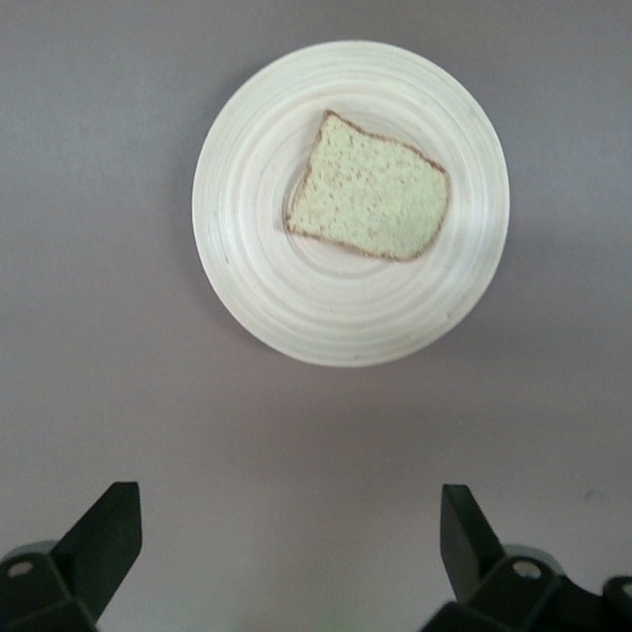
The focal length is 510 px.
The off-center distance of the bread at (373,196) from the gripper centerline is 58 millimetres right.
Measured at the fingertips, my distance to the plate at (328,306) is 370 millimetres.
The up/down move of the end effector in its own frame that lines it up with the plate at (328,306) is 46 millimetres up.
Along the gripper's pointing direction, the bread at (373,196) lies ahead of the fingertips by 340 millimetres.
